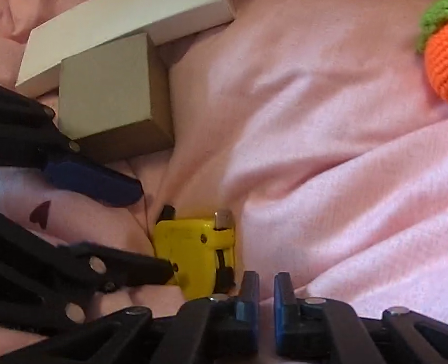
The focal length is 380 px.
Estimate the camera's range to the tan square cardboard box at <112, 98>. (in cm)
~19.9 centimeters

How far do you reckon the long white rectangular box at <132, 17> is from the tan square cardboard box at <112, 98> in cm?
~5.9 centimeters

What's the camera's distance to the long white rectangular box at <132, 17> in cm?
~21.7 centimeters

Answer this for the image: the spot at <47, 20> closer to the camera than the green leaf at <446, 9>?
no

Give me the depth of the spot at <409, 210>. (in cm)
~13.9 centimeters

